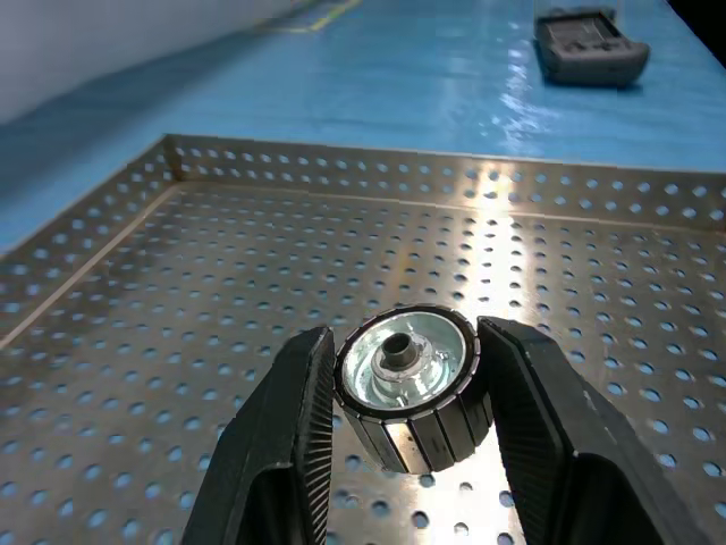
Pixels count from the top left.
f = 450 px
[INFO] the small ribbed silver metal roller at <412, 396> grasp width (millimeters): 30
